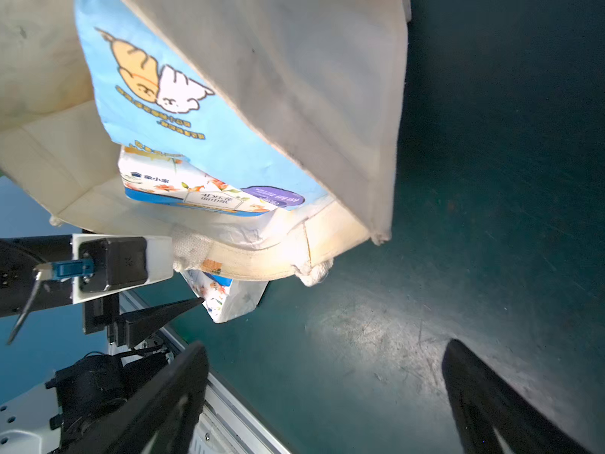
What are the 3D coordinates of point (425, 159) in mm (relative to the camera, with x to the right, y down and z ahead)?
(112, -57, 222)

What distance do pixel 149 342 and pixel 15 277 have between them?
34.9cm

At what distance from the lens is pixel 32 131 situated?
21.5 cm

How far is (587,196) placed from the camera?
0.158 m

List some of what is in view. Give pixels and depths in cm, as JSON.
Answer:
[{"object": "purple circle", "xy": [277, 197], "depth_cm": 17.3}]

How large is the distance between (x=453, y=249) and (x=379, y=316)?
91 mm

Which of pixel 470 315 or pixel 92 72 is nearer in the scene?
pixel 92 72

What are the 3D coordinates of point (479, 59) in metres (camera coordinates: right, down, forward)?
(0.147, -0.129, 0.198)

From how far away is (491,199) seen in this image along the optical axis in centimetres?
19.1

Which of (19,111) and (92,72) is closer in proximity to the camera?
(92,72)

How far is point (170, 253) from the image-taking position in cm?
19.4

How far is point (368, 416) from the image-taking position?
250 millimetres

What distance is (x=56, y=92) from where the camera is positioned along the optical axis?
0.215 m

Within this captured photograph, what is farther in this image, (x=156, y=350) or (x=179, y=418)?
(x=156, y=350)

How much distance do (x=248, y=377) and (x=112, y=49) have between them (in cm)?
35.6

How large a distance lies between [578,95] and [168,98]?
259 mm

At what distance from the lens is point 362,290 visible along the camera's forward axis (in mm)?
257

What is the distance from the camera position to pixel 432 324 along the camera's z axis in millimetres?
216
